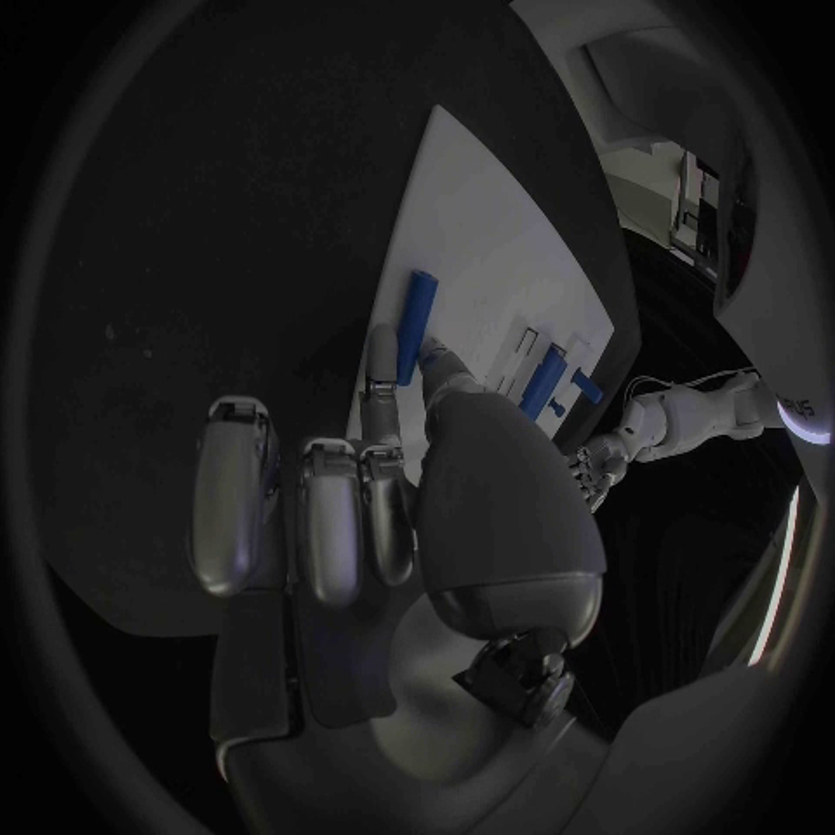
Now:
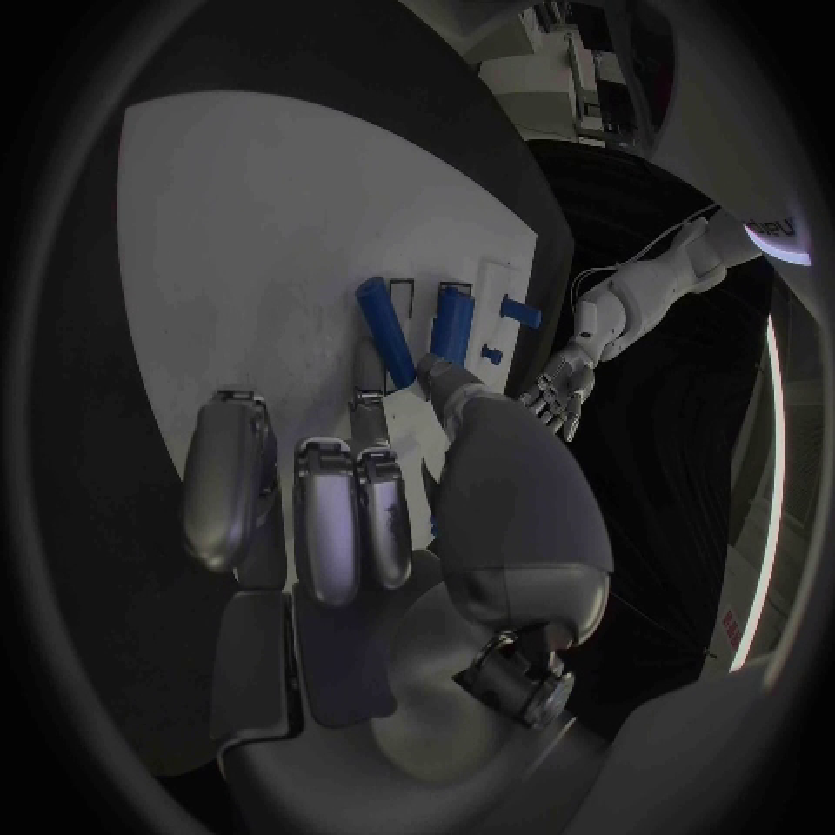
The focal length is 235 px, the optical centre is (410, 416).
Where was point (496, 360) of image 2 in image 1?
[559, 414]
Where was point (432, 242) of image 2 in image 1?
[550, 310]
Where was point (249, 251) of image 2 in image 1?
[466, 262]
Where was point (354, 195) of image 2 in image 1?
[524, 260]
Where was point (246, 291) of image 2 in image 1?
[455, 285]
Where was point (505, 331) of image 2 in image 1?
[570, 394]
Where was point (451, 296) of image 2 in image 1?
[554, 355]
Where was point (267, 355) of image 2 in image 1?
[446, 332]
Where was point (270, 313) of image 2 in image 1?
[460, 308]
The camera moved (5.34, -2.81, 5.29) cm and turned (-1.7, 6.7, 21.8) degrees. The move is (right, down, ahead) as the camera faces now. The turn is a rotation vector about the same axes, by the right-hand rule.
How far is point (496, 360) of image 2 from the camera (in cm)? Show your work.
In image 1: (559, 414)
Lens distortion: too large to triangulate
Estimated depth ~ 22.8 cm
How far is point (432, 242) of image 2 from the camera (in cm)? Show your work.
In image 1: (550, 310)
Lens distortion: too large to triangulate
Estimated depth ~ 14.2 cm
